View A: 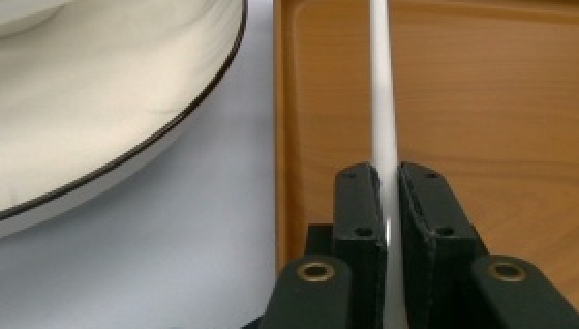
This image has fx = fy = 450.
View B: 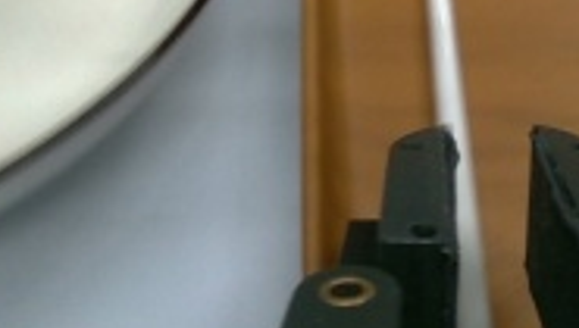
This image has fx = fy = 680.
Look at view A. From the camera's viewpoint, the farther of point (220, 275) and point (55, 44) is point (55, 44).
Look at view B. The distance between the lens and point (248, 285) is 12.2 centimeters.
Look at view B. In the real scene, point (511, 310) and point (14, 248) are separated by 8.6 centimeters, point to point.
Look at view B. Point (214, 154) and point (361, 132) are 2.9 centimeters apart.
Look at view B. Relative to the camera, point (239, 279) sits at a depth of 12.2 centimeters.
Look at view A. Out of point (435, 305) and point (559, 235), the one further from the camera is point (559, 235).
